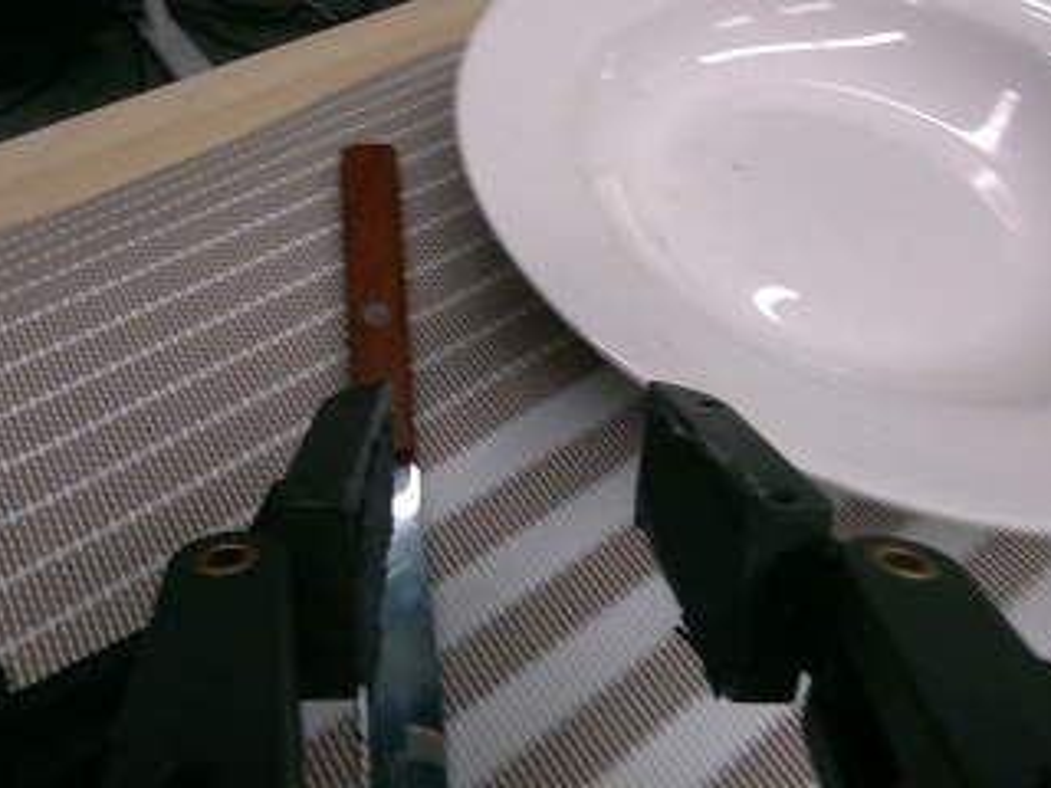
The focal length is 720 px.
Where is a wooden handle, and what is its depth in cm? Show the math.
Location: (376, 300)
Opposite edges: (351, 304), (406, 300)
Span in the image = √((406 − 351)² + (304 − 300)²) = 55 px
Physical span ≈ 1.3 cm
Depth = focal length × physical span ÷ span in the image = 720 × 1.3 ÷ 55 = 17.0 cm
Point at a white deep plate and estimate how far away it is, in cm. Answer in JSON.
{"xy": [816, 192], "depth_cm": 19.5}
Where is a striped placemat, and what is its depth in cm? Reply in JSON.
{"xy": [116, 336], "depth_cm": 17.2}
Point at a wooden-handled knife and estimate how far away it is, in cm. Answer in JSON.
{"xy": [405, 746], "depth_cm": 12.6}
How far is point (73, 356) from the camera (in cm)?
16.9
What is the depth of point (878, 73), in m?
0.21
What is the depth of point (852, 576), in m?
0.07
